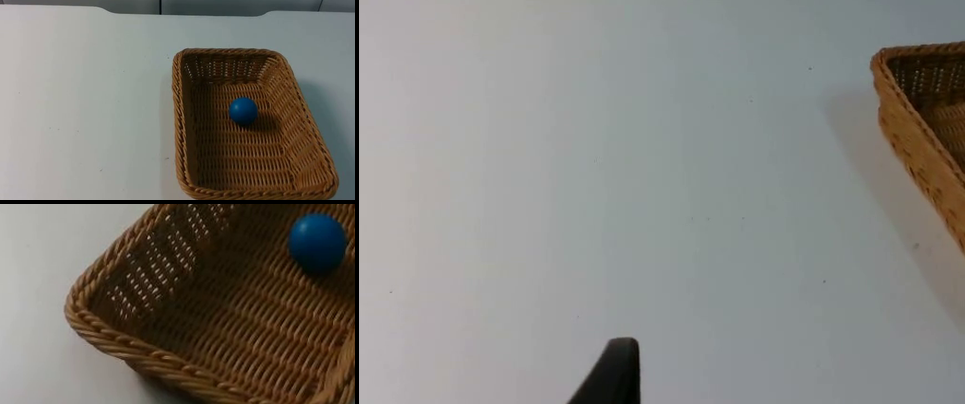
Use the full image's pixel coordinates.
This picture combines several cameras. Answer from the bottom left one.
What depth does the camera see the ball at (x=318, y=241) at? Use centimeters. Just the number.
50.6
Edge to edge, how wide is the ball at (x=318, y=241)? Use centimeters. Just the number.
4.6
